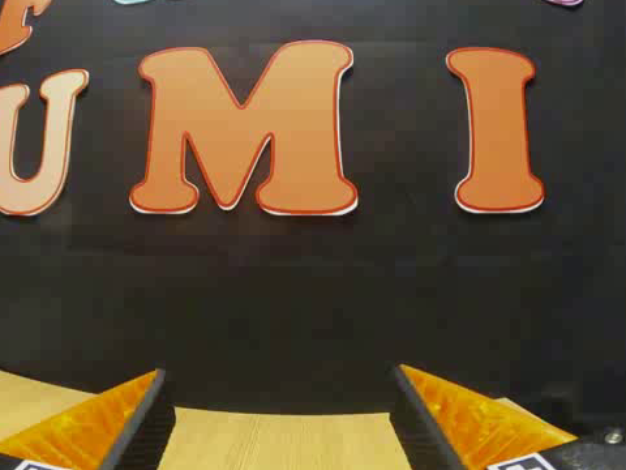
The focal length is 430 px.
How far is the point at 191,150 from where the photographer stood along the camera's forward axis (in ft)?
1.972

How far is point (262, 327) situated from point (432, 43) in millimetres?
558

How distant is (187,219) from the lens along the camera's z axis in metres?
0.606

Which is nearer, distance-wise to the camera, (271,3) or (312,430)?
(312,430)

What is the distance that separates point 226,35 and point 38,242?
530 millimetres

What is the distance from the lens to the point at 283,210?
1.929ft

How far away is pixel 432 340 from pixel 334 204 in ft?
0.889

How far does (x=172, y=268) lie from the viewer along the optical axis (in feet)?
2.009

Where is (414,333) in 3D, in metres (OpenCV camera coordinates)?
(0.149, 0.166, 0.590)

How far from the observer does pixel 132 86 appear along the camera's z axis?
2.012 ft

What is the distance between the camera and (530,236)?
1.856ft

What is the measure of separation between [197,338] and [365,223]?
0.323 meters

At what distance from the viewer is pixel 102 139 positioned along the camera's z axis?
0.618 meters

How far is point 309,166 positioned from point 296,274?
0.176 metres

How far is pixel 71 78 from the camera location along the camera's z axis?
0.629m

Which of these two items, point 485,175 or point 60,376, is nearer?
point 485,175

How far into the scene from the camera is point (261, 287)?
0.602m

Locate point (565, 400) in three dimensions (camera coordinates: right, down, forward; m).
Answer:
(0.439, 0.334, 0.574)

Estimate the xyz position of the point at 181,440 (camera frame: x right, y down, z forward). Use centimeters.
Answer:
(-16.4, 31.5, 47.5)

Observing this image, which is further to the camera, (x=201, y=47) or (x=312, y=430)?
(x=201, y=47)

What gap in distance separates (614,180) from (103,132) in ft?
2.813
